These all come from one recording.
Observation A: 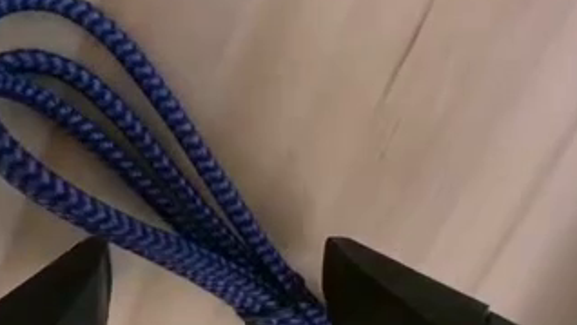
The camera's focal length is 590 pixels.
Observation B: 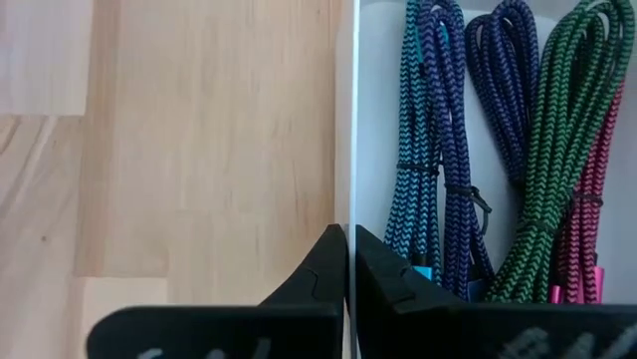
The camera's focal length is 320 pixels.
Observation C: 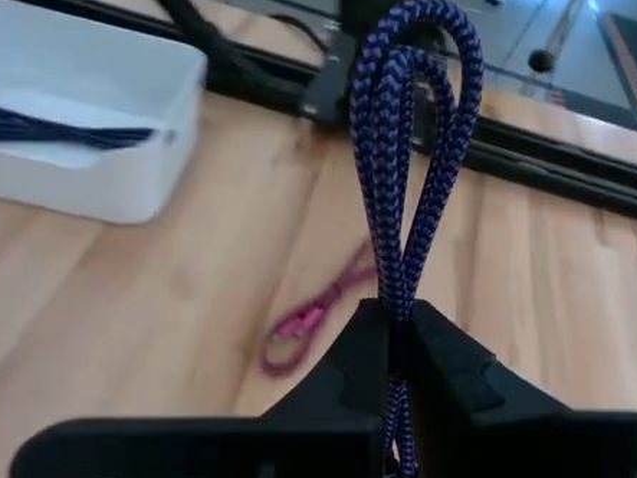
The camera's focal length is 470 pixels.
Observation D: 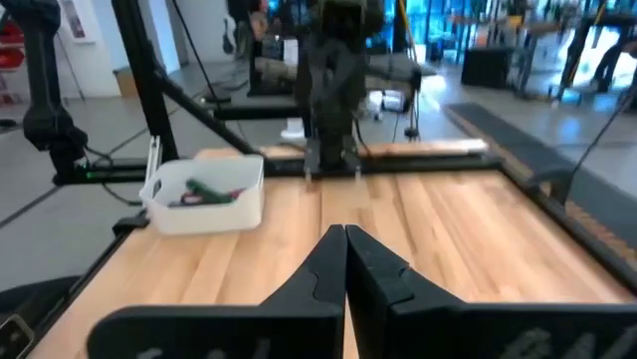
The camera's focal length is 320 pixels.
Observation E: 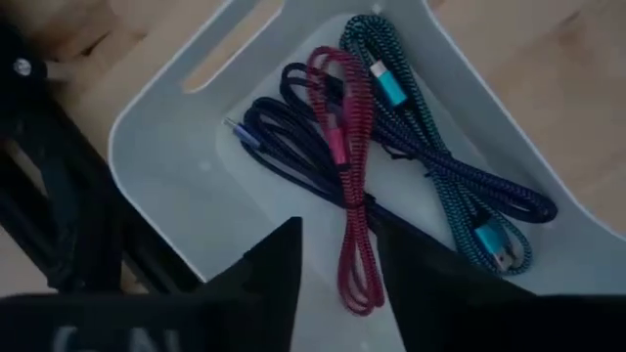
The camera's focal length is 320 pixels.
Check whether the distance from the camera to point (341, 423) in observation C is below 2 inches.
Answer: yep
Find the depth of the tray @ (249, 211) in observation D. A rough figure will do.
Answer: Somewhere near 21 inches.
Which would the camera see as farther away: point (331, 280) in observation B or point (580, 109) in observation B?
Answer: Point (580, 109) in observation B is further away.
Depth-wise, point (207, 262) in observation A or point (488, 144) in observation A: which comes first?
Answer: Point (207, 262) in observation A, by the look of it.
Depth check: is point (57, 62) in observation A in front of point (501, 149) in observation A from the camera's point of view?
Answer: yep
